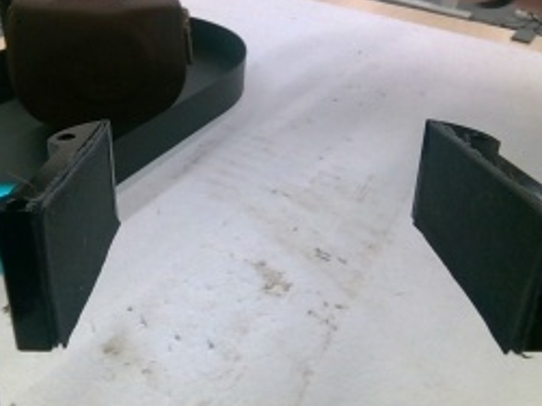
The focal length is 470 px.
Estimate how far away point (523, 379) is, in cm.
18.3
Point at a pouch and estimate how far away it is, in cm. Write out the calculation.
Pixel: (98, 52)
Opposite edges: (7, 59), (188, 59)
Apparent size = 188 - 7 = 181 px
Physical size ≈ 10.9 cm
Distance = focal length · physical size / apparent size = 470 · 10.9 / 181 = 28.3 cm
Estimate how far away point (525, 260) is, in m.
0.072
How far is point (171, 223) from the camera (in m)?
0.248
